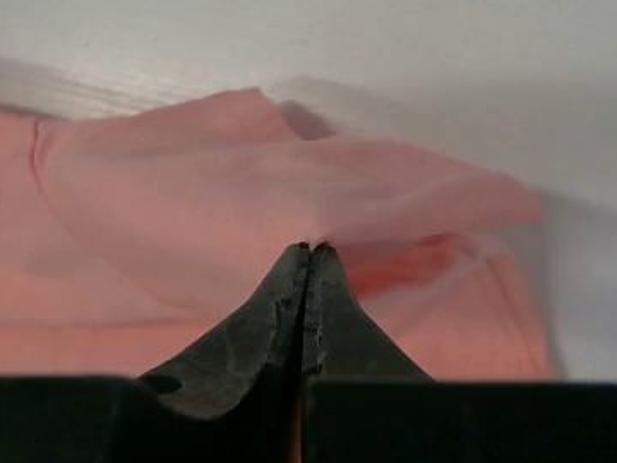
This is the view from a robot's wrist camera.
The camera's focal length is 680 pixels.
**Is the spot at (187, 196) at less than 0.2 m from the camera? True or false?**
false

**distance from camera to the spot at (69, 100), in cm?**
34.8

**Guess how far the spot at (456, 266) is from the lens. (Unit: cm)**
29.7

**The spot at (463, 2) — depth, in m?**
0.294

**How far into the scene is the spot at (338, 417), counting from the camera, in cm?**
3.3

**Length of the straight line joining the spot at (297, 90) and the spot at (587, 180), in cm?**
13.8

